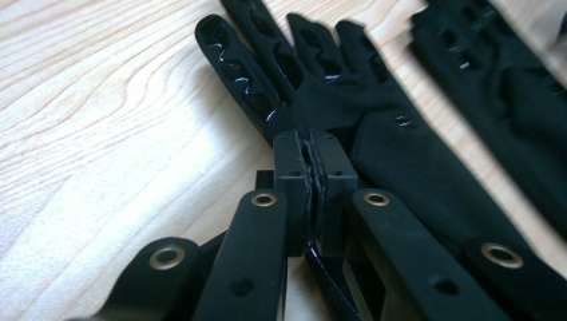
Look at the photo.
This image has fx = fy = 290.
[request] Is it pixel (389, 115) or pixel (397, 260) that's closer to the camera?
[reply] Pixel (397, 260) is closer to the camera.
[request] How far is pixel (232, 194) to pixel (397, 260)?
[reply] Estimated: 3.0 inches.
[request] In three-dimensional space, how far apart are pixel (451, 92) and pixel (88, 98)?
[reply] About 7.5 inches apart.
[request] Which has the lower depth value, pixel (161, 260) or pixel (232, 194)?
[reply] Pretty sure it's pixel (161, 260).
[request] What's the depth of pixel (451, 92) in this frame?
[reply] 6.8 inches from the camera.
